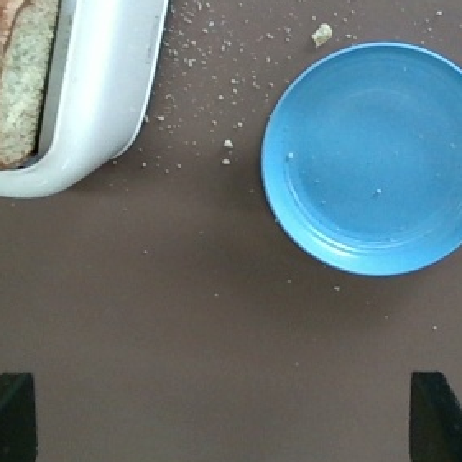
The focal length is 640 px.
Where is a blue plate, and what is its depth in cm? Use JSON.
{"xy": [382, 142], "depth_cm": 53.8}
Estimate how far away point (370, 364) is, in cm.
58.6
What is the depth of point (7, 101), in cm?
33.8
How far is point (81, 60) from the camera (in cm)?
38.0
